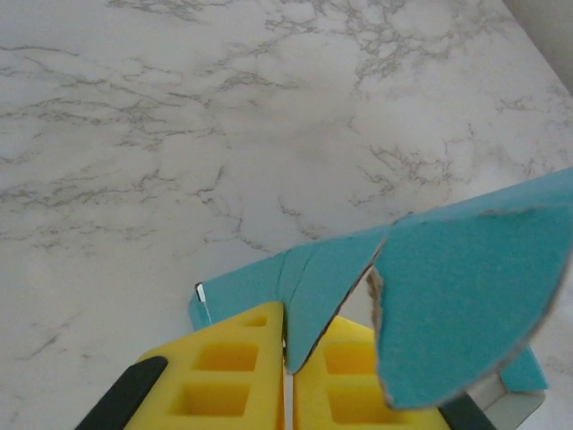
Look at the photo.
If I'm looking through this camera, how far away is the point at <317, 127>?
Looks like 269 millimetres.
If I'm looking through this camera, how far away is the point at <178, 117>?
Looks like 223 millimetres.
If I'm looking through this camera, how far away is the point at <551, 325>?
Looks like 294 millimetres.
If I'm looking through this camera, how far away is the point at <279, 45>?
Looks like 286 millimetres.
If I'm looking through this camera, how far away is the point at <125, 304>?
Looks like 172 millimetres.
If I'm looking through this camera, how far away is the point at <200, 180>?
Looks like 213 millimetres.
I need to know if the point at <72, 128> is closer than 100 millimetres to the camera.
no
